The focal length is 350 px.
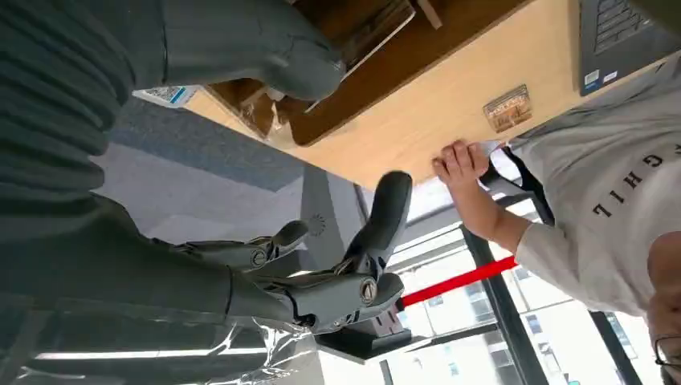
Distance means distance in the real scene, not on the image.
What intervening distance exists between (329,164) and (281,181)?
160.7cm

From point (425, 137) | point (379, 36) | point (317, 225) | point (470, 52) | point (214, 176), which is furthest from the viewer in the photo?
point (214, 176)

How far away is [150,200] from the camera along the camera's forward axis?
6.205 ft

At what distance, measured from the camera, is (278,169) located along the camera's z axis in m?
1.947

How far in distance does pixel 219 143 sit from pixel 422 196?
183.8 cm

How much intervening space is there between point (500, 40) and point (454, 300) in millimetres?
3705

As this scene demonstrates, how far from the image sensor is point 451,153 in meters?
0.563

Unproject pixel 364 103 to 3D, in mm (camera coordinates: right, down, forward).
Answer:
(12, -47, 179)

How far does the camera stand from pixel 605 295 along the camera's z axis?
694mm

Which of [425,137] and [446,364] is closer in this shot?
[425,137]

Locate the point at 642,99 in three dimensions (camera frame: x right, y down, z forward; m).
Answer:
(0.636, -0.202, 0.725)

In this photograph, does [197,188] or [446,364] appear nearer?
[197,188]

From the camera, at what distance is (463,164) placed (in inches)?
23.09

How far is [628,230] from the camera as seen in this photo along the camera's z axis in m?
0.674

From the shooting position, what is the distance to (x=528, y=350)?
9.217ft

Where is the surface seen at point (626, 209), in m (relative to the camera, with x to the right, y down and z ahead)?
(0.567, 0.029, 0.682)

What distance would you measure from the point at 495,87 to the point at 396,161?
0.587 ft

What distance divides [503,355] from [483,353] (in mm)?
185

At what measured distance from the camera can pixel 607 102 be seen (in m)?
0.741

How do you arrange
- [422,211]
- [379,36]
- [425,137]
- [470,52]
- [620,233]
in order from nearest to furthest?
[379,36], [470,52], [425,137], [620,233], [422,211]

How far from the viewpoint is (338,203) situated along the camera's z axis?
1.438 meters

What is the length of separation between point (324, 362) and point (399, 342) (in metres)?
1.948

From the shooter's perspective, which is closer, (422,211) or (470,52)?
(470,52)
